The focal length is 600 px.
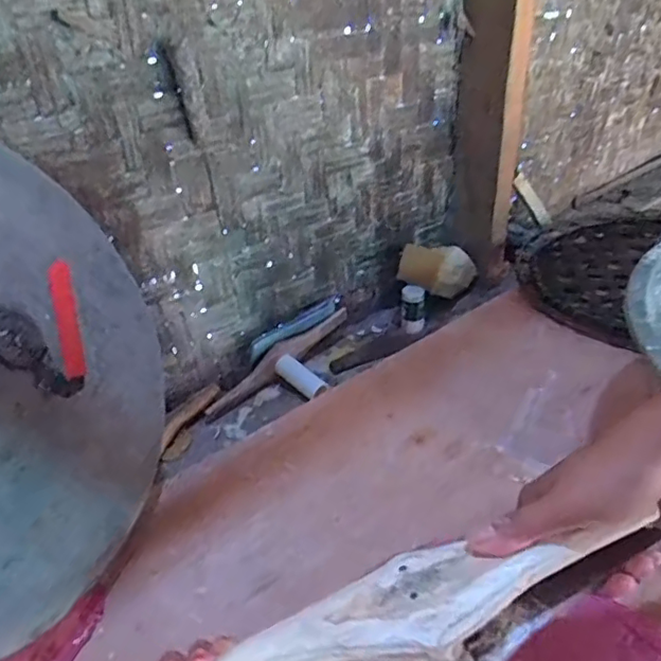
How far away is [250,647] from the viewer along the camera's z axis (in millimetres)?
331

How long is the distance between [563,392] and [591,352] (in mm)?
91

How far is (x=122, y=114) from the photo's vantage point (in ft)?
2.183

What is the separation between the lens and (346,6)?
2.521 ft

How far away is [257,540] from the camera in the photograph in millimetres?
571

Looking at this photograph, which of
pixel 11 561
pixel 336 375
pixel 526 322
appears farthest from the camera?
pixel 336 375

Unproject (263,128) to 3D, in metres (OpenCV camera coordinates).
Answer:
(-0.088, -0.264, 0.785)

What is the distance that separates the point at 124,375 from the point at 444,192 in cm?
66.0

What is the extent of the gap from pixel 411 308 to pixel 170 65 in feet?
1.556

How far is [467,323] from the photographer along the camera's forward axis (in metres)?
0.813

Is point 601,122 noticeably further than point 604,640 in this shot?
Yes

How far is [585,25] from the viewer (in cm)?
102.4

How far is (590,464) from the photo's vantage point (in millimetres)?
332

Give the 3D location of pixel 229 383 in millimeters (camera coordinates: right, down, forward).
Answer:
(-148, 79, 882)

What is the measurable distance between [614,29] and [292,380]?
0.844 metres

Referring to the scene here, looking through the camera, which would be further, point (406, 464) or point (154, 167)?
point (154, 167)

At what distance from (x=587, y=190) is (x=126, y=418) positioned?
3.671 ft

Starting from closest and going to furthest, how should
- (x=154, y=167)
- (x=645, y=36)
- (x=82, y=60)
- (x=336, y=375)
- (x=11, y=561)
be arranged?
(x=11, y=561) < (x=82, y=60) < (x=154, y=167) < (x=336, y=375) < (x=645, y=36)

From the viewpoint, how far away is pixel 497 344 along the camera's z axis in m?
0.786

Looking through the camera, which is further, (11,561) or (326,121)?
(326,121)

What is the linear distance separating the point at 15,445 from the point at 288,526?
0.261 meters

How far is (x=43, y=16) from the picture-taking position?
1.900ft

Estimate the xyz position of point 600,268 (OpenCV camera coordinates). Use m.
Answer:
(0.412, -0.095, 0.918)
